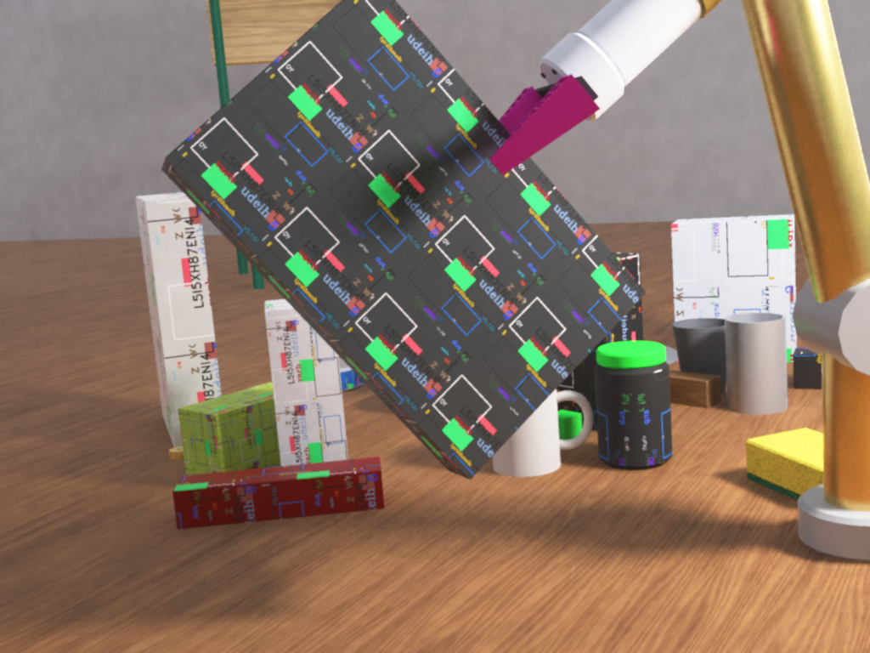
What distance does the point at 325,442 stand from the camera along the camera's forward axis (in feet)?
3.606

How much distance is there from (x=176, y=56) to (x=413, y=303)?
163.05 inches

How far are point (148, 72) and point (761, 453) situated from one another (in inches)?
164.48

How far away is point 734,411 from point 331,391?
1.615 ft

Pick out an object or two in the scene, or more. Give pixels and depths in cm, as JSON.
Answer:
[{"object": "mug", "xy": [756, 363], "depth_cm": 123.8}]

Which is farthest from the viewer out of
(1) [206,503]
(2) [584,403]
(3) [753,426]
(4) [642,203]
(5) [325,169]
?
(4) [642,203]

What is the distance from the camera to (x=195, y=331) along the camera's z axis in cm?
127.1

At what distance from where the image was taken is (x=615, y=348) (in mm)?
1097

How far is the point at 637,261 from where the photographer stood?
1222mm

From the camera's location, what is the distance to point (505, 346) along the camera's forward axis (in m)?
0.781

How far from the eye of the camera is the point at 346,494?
1.023 m

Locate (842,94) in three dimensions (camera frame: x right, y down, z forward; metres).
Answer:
(0.296, -0.168, 0.781)

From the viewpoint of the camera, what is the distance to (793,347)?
1489 mm

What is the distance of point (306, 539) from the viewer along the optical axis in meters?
0.965

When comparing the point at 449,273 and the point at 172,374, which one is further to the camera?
the point at 172,374

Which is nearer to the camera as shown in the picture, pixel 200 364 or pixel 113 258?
pixel 200 364

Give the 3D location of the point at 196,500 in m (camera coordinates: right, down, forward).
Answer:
(-0.225, 0.164, 1.013)

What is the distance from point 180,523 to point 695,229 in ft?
2.764
